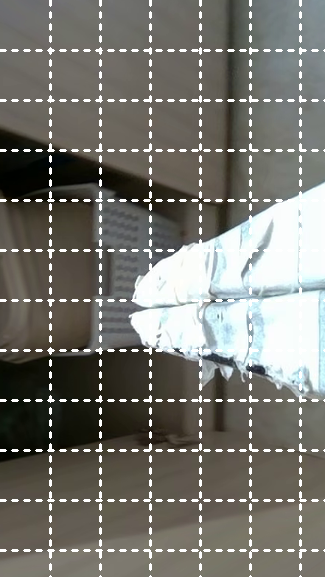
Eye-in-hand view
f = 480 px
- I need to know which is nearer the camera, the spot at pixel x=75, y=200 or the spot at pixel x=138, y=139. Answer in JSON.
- {"answer": "spot at pixel x=138, y=139"}
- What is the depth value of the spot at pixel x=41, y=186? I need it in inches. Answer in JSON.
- {"answer_in": 36.6}
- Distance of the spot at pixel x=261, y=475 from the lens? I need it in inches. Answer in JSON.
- {"answer_in": 23.8}
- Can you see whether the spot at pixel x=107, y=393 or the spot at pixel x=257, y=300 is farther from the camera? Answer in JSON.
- {"answer": "spot at pixel x=107, y=393"}
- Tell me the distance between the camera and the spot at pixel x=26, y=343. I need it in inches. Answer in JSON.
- {"answer_in": 26.3}
